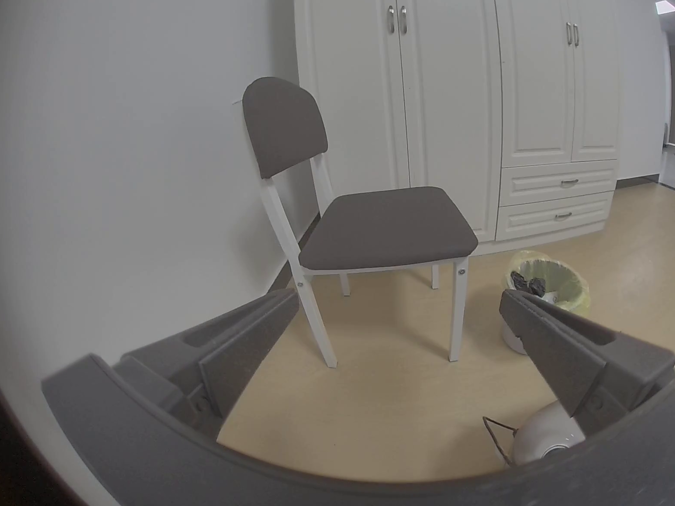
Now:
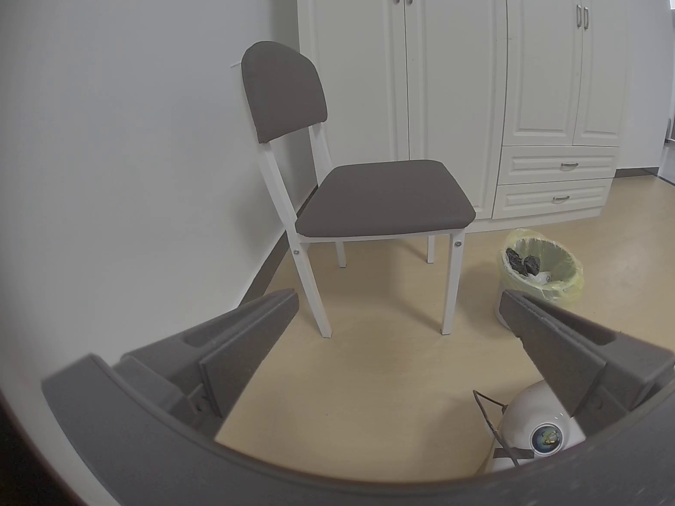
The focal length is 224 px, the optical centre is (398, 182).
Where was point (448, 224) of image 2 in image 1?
[452, 253]
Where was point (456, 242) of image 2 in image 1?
[460, 270]
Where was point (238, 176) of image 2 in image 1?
[241, 207]
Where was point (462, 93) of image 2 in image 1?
[459, 118]
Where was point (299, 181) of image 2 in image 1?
[301, 211]
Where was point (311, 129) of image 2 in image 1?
[312, 160]
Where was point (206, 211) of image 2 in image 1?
[209, 242]
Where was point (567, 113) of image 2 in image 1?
[564, 131]
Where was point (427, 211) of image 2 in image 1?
[429, 241]
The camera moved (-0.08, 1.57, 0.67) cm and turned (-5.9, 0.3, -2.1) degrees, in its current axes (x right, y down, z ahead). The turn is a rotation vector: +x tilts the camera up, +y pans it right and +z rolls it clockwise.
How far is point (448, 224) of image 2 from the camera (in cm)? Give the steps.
Same point in image 1: (452, 253)
Lens distortion: small
Corrected for the turn = (452, 253) rotated by (5.9, -0.3, 2.1) degrees = (447, 230)
Parallax in y = 230 − 224 = 6 px, too small to triangulate
Depth ≈ 42.3 cm
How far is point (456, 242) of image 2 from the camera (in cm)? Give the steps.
Same point in image 1: (460, 270)
Lens distortion: small
Corrected for the turn = (460, 270) rotated by (5.9, -0.3, 2.1) degrees = (454, 246)
Parallax in y = 246 − 242 = 4 px, too small to triangulate
Depth ≈ 45.7 cm
